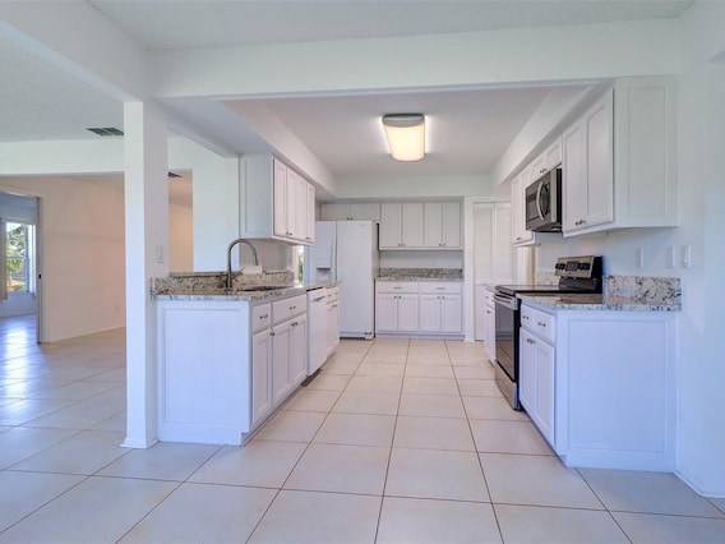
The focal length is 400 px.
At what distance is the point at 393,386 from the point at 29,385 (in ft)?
10.7

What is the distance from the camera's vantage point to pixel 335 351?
4927 millimetres

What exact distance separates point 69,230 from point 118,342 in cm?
192

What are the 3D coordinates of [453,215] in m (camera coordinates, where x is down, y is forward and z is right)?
(-0.87, 6.15, 1.40)

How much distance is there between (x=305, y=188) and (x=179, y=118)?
1.98 meters

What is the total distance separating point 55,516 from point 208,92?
2.29 m

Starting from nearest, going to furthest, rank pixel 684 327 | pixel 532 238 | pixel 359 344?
pixel 684 327 < pixel 532 238 < pixel 359 344

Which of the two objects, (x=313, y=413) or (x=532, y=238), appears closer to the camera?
(x=313, y=413)

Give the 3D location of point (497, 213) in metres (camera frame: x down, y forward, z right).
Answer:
(-0.81, 5.60, 1.88)

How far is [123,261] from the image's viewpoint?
7224 millimetres

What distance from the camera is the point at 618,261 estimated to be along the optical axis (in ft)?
9.02

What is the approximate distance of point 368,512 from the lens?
1753 millimetres

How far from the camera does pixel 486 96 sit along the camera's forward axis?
303cm

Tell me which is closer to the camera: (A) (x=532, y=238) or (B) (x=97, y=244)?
(A) (x=532, y=238)

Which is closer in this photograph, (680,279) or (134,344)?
(680,279)

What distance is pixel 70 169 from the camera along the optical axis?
164 inches

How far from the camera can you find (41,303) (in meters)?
5.62

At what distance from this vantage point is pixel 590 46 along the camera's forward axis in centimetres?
216

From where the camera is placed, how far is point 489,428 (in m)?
2.66

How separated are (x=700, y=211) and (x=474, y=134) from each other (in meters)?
2.33

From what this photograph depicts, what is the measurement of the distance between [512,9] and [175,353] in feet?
8.77

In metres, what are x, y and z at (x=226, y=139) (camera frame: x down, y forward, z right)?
(-1.09, 3.35, -1.12)

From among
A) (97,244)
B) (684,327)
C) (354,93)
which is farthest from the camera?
(97,244)
